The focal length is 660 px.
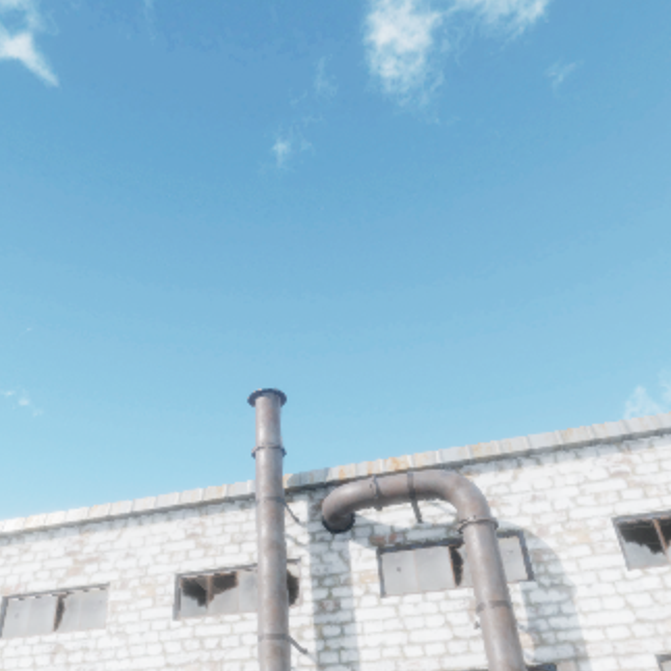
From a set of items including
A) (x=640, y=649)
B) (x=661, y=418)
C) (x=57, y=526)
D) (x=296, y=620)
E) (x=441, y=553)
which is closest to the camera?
(x=640, y=649)

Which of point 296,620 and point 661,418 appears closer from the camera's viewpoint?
point 296,620

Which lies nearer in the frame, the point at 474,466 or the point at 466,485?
the point at 466,485

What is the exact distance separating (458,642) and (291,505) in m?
4.48

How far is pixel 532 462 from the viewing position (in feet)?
45.9

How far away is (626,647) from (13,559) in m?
13.4

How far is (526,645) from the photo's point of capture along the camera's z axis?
11.8m

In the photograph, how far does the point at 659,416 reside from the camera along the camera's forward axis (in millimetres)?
13868

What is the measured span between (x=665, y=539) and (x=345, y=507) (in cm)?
1057

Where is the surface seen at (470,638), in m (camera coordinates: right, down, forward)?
(2.47, 5.71, 12.04)

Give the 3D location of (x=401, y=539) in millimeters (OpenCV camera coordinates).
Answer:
(1325, 4297, 13491)

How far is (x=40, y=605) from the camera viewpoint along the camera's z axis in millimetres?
20929

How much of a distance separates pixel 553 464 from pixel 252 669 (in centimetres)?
738

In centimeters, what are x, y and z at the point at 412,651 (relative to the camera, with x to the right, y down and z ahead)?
(142, 603, 1207)

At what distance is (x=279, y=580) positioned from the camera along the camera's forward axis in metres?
12.2

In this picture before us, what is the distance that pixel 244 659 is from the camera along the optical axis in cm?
1251

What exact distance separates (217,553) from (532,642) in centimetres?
661

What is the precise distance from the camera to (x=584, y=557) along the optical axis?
12597mm

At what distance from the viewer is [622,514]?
42.6ft

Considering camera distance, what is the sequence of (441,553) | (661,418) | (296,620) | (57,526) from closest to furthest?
1. (296,620)
2. (661,418)
3. (57,526)
4. (441,553)

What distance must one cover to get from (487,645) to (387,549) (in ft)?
10.1

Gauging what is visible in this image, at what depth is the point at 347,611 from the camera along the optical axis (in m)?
12.7

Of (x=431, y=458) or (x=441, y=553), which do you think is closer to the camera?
(x=431, y=458)
